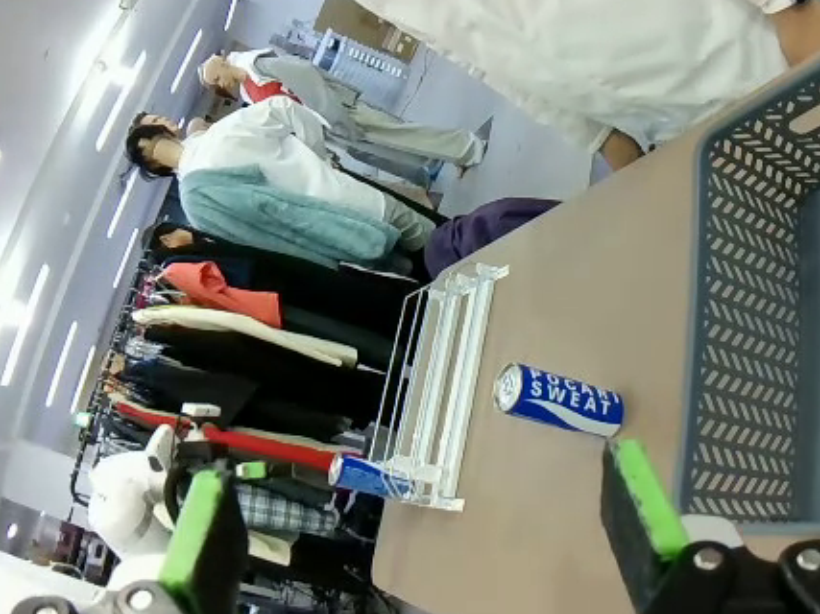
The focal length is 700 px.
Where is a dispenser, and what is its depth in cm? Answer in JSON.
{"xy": [448, 369], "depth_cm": 112.9}
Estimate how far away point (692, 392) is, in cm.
43.4
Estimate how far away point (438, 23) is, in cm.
78.5
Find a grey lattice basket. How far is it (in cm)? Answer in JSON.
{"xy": [742, 334], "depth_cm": 47.6}
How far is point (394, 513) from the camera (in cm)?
111.7
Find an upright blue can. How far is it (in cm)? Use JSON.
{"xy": [557, 396], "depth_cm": 65.7}
